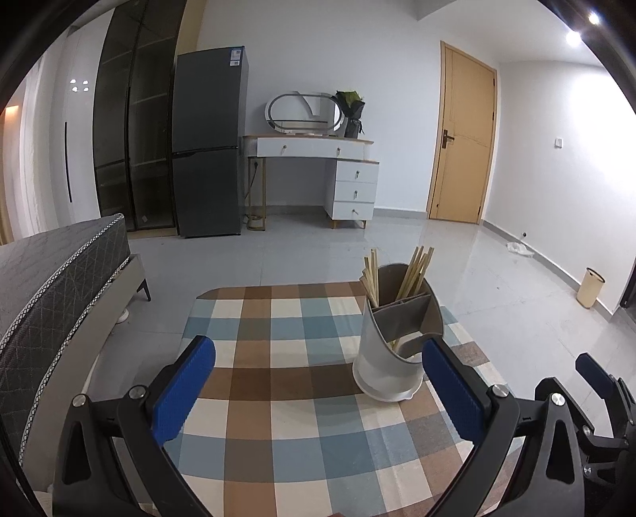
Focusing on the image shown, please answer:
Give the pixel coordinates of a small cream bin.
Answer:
(591, 286)

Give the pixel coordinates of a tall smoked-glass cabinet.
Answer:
(135, 147)

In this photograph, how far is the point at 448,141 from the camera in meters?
2.075

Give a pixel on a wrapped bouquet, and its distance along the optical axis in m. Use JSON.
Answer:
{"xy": [352, 113], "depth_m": 1.715}

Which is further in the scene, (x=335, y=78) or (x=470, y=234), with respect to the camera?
(x=470, y=234)

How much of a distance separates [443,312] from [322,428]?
0.387 m

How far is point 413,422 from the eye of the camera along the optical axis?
0.936ft

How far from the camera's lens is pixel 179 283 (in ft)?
3.747

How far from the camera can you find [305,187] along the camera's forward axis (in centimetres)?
215.9

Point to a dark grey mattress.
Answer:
(52,271)

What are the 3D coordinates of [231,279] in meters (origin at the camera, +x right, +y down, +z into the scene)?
(-0.445, 0.044, 1.218)

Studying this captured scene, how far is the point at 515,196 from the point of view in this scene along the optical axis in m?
2.031

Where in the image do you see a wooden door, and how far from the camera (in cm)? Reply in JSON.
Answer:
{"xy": [463, 139], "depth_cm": 207.4}

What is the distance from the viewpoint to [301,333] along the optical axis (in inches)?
17.56

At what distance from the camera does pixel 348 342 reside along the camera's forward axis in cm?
43.1

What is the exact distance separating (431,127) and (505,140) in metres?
1.105

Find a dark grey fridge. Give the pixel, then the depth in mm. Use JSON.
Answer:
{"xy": [209, 143], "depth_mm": 1340}

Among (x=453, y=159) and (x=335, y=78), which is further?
(x=453, y=159)

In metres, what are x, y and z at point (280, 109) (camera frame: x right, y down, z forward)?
(-0.304, -1.335, 1.701)

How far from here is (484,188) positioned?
2415 millimetres

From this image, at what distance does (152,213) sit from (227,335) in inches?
66.86

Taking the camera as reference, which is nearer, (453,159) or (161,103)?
(161,103)

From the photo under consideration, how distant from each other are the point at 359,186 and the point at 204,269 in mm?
1235
